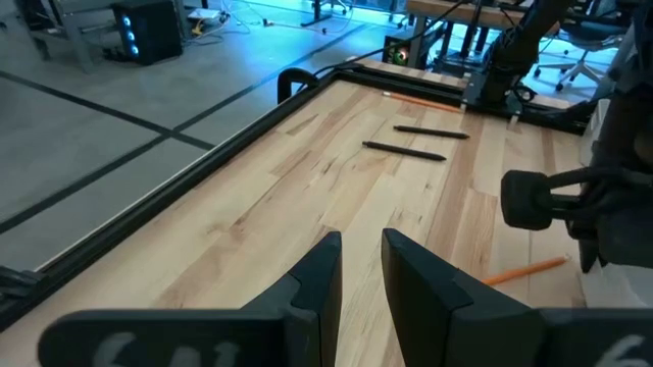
Where do I need to move, side to side and up and down, to be pointing at the orange pencil at pixel (541, 266)? A rough figure will do. Answer: right 0.24 metres, down 0.17 metres
Forward gap along the gripper's axis between gripper tips and the orange pencil at pixel (541, 266)? A rough figure will do. Answer: 0.24 metres
